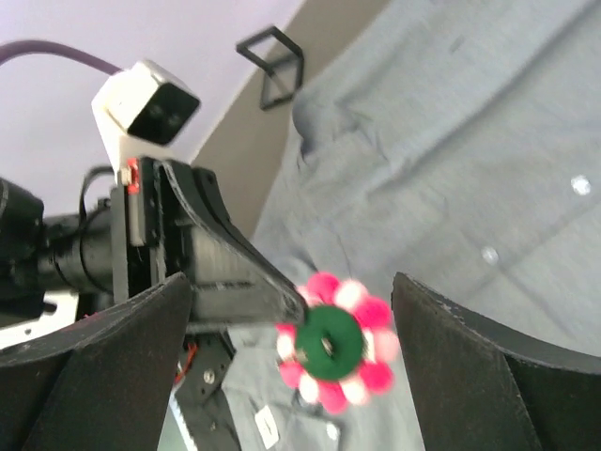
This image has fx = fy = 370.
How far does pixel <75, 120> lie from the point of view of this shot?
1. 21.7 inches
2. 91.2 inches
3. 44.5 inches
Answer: 1. 21.7 inches
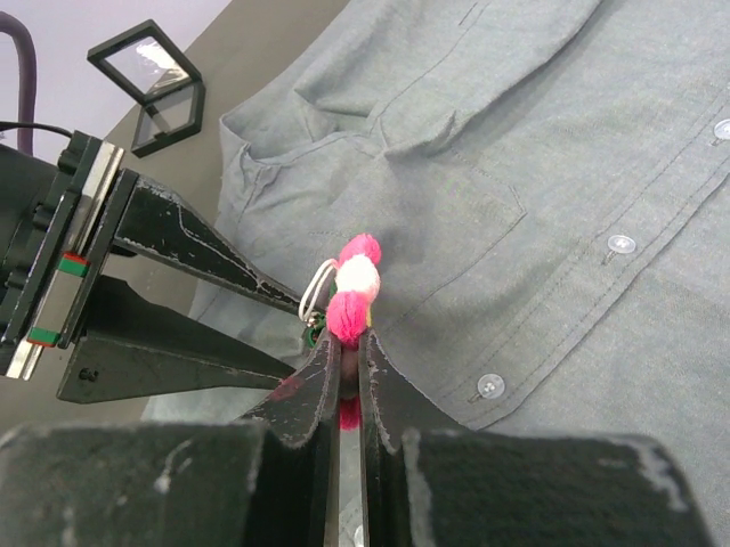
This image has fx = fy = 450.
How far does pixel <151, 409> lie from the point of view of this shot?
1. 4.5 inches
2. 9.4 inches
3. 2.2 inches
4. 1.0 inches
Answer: 2. 9.4 inches
